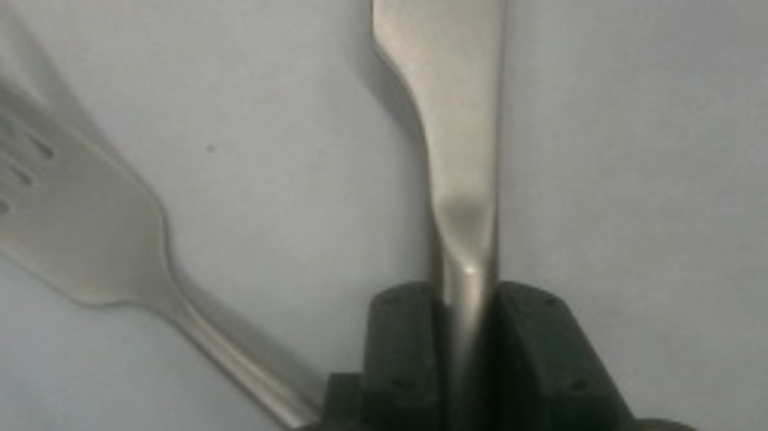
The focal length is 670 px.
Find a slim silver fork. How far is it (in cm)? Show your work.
Location: (62, 209)
Edges: (0, 253), (79, 136)
Apparent size = sqrt((79 - 0)^2 + (253 - 136)^2) = 141 px
True size ≈ 2.4 cm
Distance from the camera = focal length * true size / apparent size = 670 * 2.4 / 141 = 11.4 cm
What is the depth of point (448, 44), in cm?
9.3
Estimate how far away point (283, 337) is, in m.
0.114
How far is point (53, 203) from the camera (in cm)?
11.4
